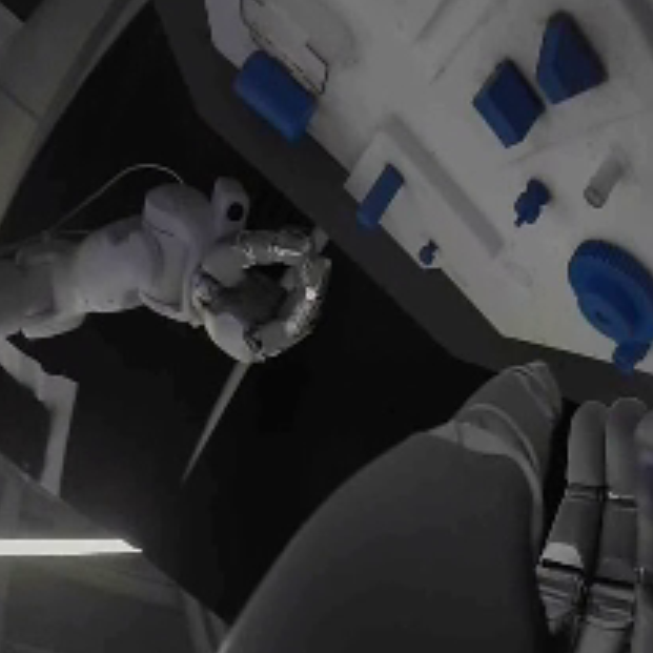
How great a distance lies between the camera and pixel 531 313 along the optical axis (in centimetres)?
31.8

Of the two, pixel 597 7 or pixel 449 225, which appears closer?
pixel 597 7

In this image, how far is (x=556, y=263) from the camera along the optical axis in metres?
0.233

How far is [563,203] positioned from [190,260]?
1.138 ft

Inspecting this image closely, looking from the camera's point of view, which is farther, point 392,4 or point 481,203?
point 481,203

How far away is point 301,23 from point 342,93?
71 millimetres

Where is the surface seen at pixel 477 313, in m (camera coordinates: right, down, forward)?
(0.157, -0.014, 0.437)

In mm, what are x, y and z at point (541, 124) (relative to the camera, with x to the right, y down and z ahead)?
(79, -68, 152)

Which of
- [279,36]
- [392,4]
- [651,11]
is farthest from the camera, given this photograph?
[279,36]

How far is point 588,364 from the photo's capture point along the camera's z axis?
294mm

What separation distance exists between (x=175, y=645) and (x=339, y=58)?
3.207 metres

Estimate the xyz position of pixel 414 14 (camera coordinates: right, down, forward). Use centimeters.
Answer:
(2.8, -10.3, 16.3)

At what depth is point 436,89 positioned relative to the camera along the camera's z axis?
7.46 inches

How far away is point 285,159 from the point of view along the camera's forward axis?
1.856 feet

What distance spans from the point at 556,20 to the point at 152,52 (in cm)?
159.0

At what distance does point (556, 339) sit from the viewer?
1.009 ft

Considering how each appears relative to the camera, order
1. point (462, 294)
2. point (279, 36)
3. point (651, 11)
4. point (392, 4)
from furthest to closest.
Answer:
point (462, 294), point (279, 36), point (392, 4), point (651, 11)

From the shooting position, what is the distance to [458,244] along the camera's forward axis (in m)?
0.299

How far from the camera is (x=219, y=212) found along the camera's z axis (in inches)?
17.14

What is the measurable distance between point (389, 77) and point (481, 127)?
0.222ft

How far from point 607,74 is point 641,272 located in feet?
0.302

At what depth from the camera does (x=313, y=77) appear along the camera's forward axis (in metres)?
0.251
